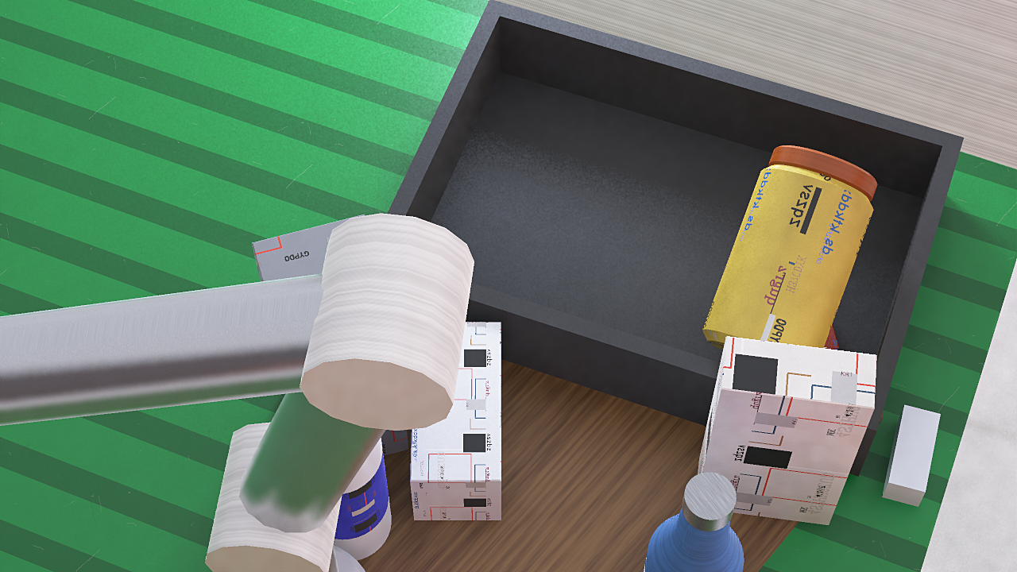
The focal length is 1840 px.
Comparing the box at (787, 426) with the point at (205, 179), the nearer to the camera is the box at (787, 426).
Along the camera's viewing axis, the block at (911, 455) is 1.30 meters out.
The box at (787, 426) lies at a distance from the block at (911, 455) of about 0.17 meters.
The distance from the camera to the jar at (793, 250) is 1.26 meters.
